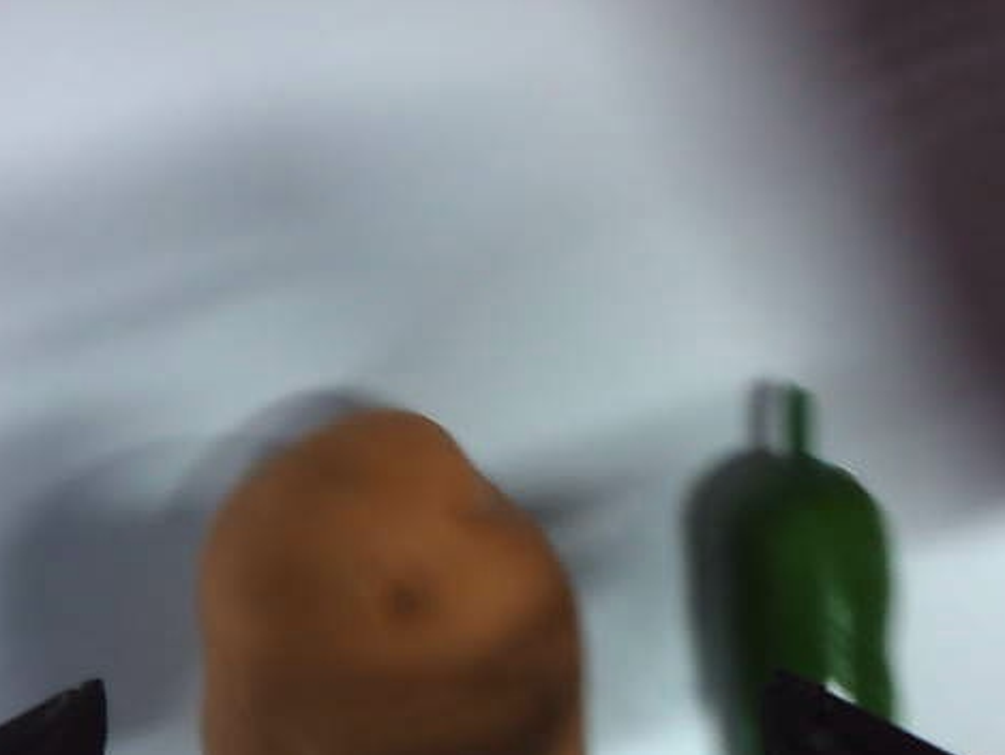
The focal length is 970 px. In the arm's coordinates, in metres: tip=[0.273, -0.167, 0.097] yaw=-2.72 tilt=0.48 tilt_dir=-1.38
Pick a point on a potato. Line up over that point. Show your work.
Potato: at (391, 674)
Spot straight below the gripper: (423, 696)
Offset right in the picture ≈ -0.005 m
Offset up in the picture ≈ 0.003 m
Picture right, in the arm's axes = (cos(yaw), sin(yaw)) = (cos(-2.72), sin(-2.72)) = (-0.912, -0.409)
Picture up, in the arm's axes = (-sin(yaw), cos(yaw)) = (0.409, -0.912)
Move = offset right × picture right + offset up × picture up = -0.005 × (-0.912, -0.409) + 0.003 × (0.409, -0.912) = (0.006, -0.001) m
New position = tip + move = (0.273, -0.167) + (0.006, -0.001) = (0.279, -0.168) m
Distance to move = √(0.006² + (-0.001)²) = 0.006 m
Lined up before moving (within 0.02 m)? 0.006 < 0.02, so yes
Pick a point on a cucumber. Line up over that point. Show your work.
Cucumber: at (817, 616)
Spot straight below the gripper: (423, 696)
Offset right in the picture ≈ 0.081 m
Offset up in the picture ≈ 0.012 m
Picture right, in the arm's axes = (cos(yaw), sin(yaw)) = (cos(-2.72), sin(-2.72)) = (-0.912, -0.409)
Picture up, in the arm's axes = (-sin(yaw), cos(yaw)) = (0.409, -0.912)
Move = offset right × picture right + offset up × picture up = 0.081 × (-0.912, -0.409) + 0.012 × (0.409, -0.912) = (-0.069, -0.044) m
New position = tip + move = (0.273, -0.167) + (-0.069, -0.044) = (0.204, -0.211) m
Distance to move = √((-0.069)² + (-0.044)²) = 0.082 m
Lined up before moving (within 0.02 m)? 0.082 ≥ 0.02, so no
